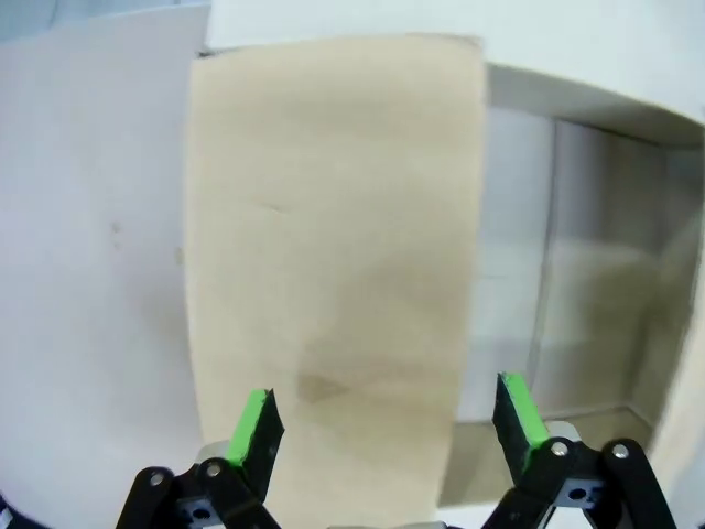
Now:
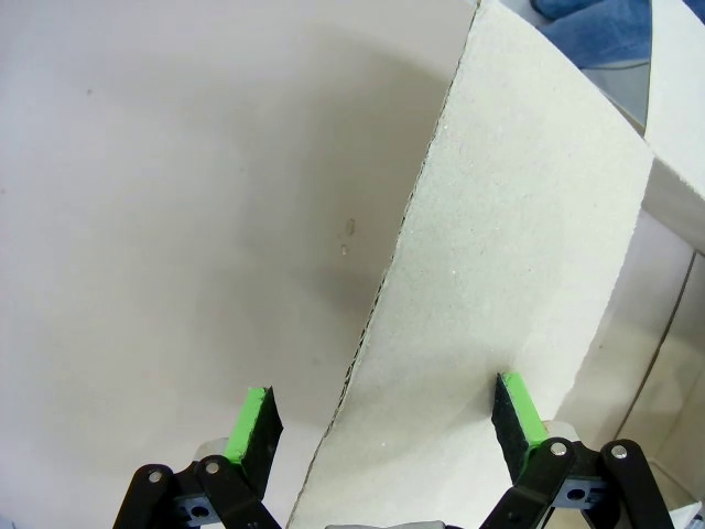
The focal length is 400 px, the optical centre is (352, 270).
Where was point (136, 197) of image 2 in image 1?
[9, 249]
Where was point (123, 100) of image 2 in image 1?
out of view
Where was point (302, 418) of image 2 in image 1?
[144, 388]
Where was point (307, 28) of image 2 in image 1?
[60, 97]
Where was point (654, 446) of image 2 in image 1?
[615, 386]
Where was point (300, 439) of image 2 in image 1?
[151, 407]
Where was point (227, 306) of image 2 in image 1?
[70, 308]
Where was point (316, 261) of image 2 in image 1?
[105, 260]
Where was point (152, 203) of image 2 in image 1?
[17, 250]
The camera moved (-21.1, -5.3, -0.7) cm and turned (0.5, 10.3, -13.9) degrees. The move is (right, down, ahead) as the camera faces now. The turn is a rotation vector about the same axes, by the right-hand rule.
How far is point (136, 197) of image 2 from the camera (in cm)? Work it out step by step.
Same point in image 1: (9, 249)
Lens distortion: too large to triangulate
Depth by eye ~ 21.7 cm
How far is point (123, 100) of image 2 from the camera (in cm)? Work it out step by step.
Same point in image 1: out of view, so can't triangulate
Depth by eye ~ 20.1 cm
